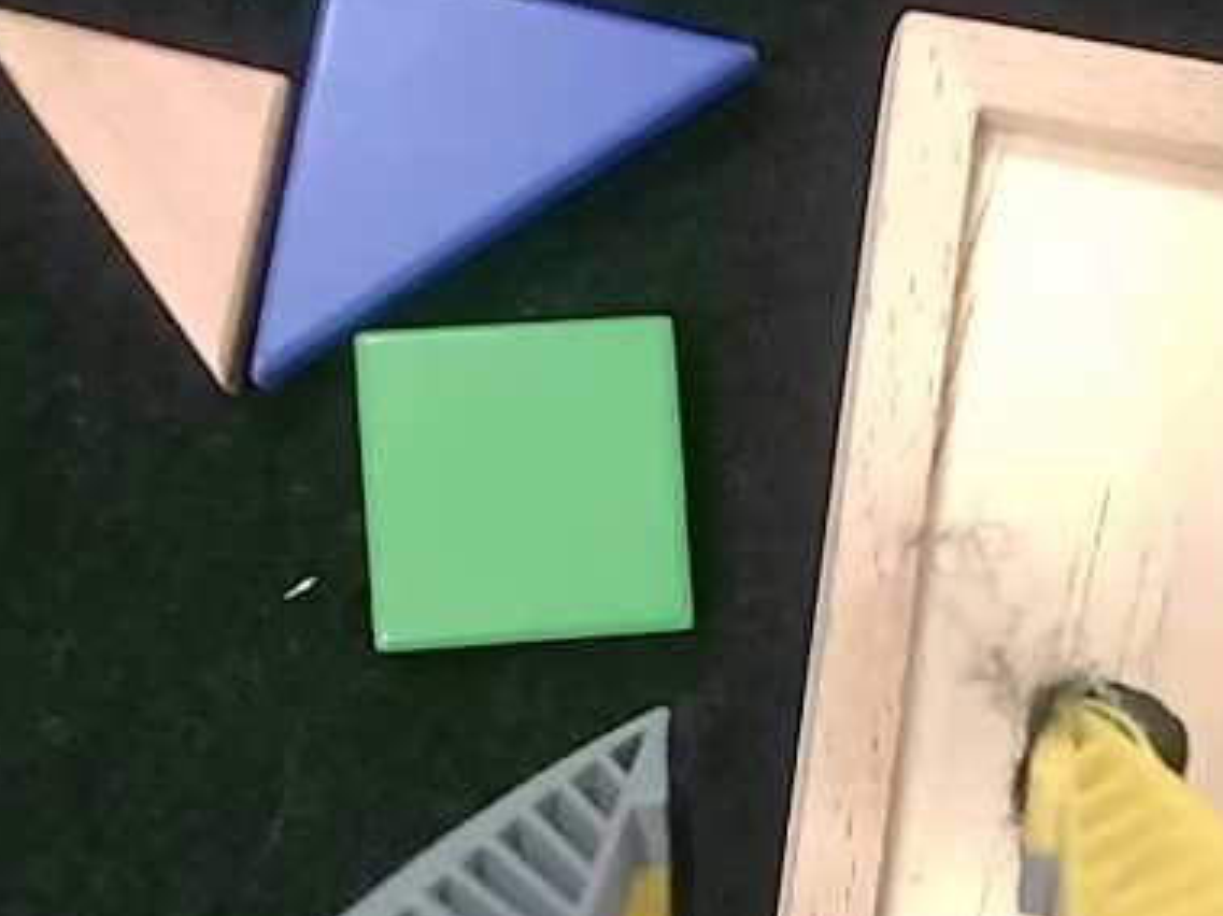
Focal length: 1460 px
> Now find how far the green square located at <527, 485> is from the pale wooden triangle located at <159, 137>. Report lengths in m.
Roughly 0.055 m in a straight line.
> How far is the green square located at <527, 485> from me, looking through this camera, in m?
The camera is 0.161 m from the green square located at <527, 485>.
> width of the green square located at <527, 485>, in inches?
About 1.4 in, judging by the image.
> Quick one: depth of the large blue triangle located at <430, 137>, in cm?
Roughly 16.1 cm from the viewpoint.
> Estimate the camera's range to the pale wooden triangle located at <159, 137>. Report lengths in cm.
Its depth is about 16.1 cm.
